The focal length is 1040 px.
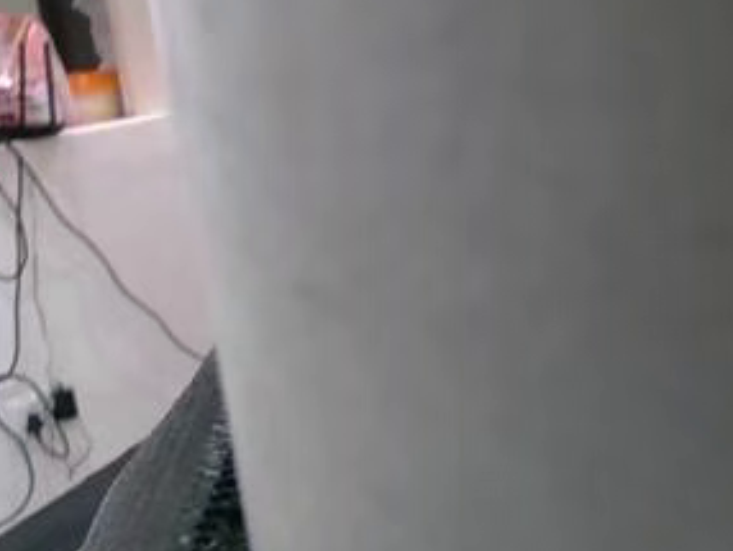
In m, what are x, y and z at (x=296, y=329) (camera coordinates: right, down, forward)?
(-0.004, 0.003, 0.056)

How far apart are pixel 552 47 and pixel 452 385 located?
1.9cm

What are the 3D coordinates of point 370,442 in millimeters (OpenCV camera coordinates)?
(0, 9, 57)

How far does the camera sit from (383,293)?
5.2 centimetres

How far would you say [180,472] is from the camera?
0.254 feet

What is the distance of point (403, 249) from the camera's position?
0.164 ft

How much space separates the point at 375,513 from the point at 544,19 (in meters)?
0.031

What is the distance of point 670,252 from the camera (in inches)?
1.83

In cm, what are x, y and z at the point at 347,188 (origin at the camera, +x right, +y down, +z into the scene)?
(-0.1, -0.4, 4.9)

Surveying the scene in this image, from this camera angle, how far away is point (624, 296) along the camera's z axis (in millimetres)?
48

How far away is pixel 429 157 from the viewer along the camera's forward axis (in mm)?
47

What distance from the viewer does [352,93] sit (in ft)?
0.153

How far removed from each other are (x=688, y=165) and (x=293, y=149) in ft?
0.061

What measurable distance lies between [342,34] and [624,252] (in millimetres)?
16

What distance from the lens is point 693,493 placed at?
0.053 m

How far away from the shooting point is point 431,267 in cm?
5.0

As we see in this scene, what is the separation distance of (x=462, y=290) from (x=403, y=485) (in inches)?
0.53
